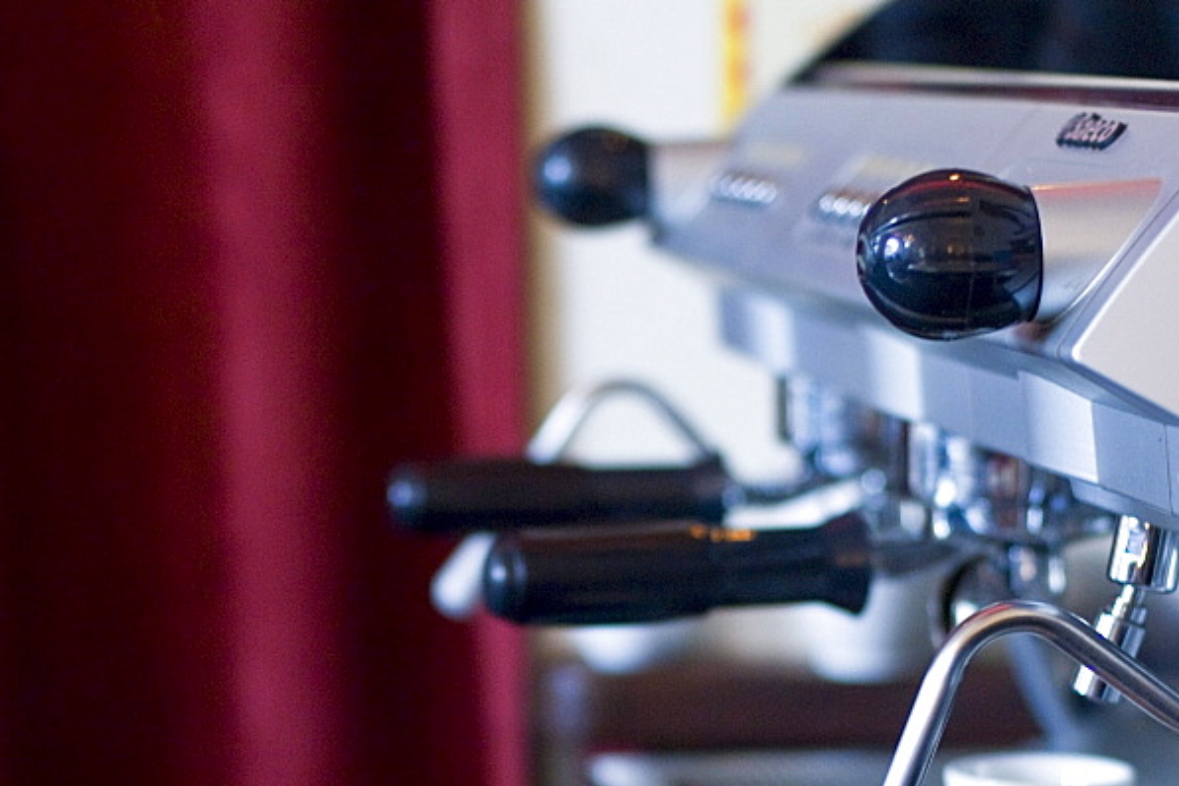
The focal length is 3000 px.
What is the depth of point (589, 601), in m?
0.956
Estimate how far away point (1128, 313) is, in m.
0.768
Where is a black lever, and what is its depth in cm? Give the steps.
Pixel: (674, 569)
Endpoints: (484, 581), (871, 561)
Size in pixels = sqrt((871 - 484)^2 + (581 - 561)^2) = 388 px
Real size: about 12.5 cm
Depth = focal length * real size / size in pixels = 3000 * 12.5 / 388 = 96.6 cm
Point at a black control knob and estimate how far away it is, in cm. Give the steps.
Pixel: (952, 255)
Endpoints: (856, 257), (1039, 253)
Size in pixels = sqrt((1039 - 856)^2 + (257 - 253)^2) = 183 px
Real size: about 4.9 cm
Depth = focal length * real size / size in pixels = 3000 * 4.9 / 183 = 80.3 cm
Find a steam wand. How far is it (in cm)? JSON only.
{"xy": [1085, 650], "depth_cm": 83.2}
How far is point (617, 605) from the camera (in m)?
0.958
